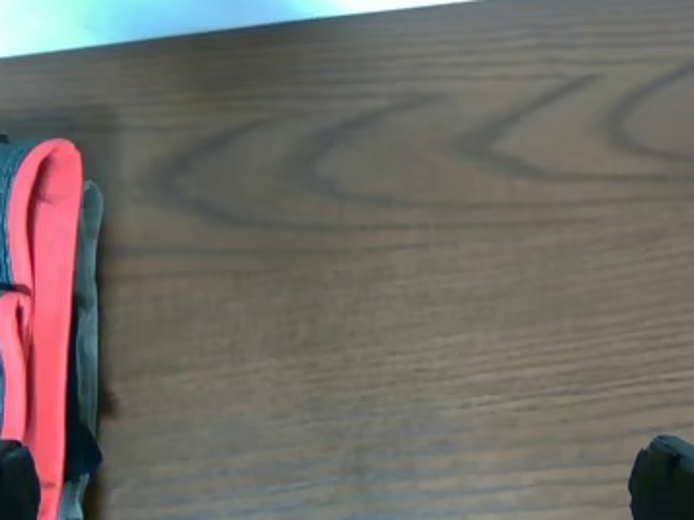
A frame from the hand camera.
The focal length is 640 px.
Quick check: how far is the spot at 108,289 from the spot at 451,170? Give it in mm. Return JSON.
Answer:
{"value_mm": 219}
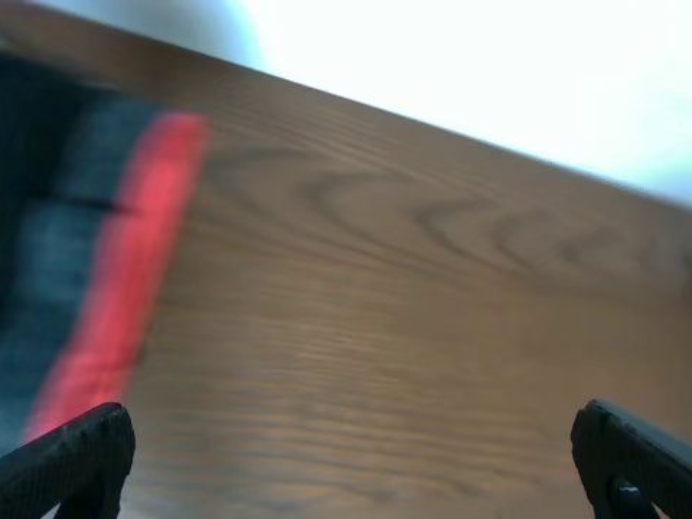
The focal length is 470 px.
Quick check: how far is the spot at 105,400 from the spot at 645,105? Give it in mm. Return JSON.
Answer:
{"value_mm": 500}
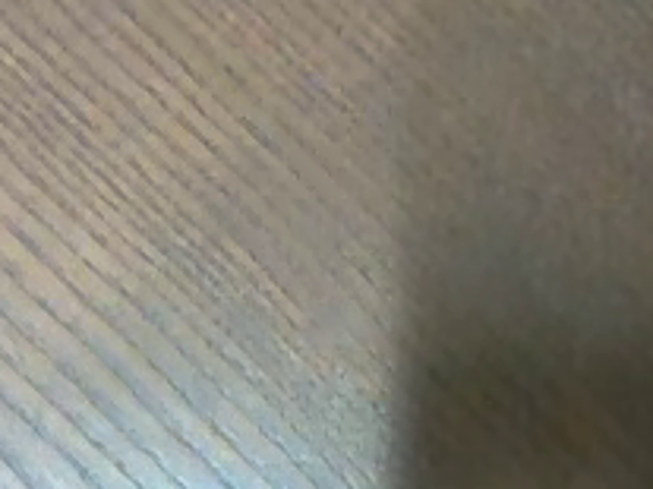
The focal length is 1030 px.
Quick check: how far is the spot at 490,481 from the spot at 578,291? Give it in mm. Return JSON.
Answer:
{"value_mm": 42}
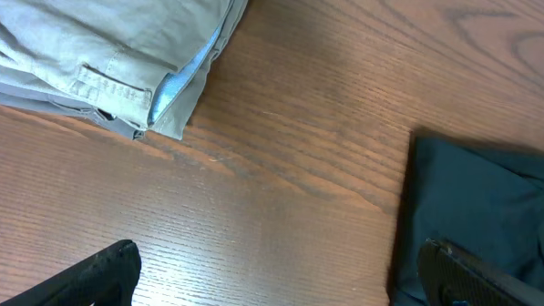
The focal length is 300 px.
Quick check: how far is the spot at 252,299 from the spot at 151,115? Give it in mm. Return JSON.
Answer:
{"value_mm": 193}
